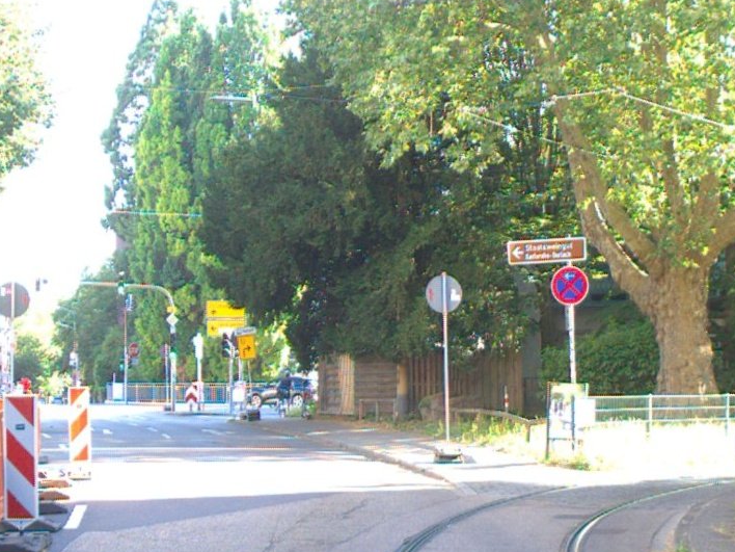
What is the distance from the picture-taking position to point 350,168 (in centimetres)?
4413

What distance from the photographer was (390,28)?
110 ft

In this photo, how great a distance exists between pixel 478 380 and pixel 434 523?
29020mm

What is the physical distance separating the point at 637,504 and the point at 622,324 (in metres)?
26.1

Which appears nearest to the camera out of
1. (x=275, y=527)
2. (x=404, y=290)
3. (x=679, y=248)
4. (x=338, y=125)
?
(x=275, y=527)

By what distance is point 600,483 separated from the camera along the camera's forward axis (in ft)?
78.8

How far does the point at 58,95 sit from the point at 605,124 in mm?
19729

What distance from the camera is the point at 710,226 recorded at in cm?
3927

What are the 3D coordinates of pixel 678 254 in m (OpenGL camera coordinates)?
(7.02, 0.45, -38.03)

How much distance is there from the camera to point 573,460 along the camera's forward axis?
26.4m

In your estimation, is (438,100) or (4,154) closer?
(438,100)

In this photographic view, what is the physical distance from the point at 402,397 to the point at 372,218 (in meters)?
5.50

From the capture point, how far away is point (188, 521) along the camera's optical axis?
17.5 m

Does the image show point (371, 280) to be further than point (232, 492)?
Yes

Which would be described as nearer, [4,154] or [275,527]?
[275,527]

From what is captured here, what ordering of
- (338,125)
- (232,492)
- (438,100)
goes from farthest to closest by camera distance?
(338,125) > (438,100) > (232,492)

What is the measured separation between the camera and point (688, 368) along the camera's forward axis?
125 feet

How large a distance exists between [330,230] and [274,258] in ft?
12.4

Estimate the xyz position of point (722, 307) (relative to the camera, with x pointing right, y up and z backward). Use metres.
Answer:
(9.30, -0.79, -44.13)

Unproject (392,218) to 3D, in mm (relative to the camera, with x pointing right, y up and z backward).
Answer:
(688, 1450, -44963)

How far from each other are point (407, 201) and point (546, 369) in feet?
22.4

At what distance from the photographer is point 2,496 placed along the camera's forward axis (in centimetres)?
1586

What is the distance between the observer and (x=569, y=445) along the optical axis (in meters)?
29.2
